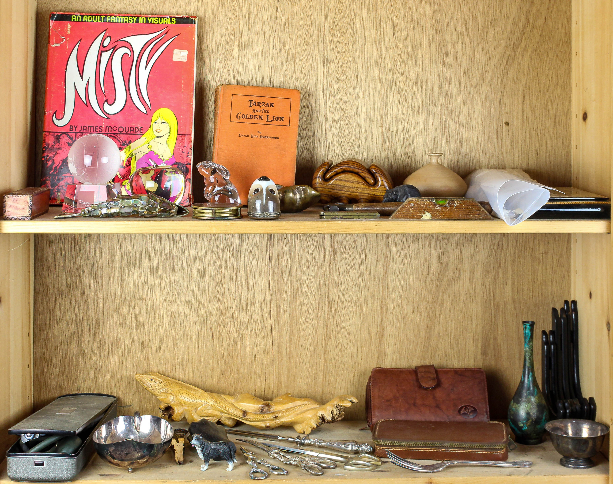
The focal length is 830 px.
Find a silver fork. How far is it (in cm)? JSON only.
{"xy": [451, 462], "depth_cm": 122.5}
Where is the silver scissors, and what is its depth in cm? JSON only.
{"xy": [336, 457], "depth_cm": 124.5}
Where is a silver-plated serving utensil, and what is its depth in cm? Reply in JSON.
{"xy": [309, 441], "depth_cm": 128.9}
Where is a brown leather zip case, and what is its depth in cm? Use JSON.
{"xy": [441, 440], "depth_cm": 124.1}
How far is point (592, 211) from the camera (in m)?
1.185
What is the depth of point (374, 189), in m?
1.274
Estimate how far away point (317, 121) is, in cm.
135.6
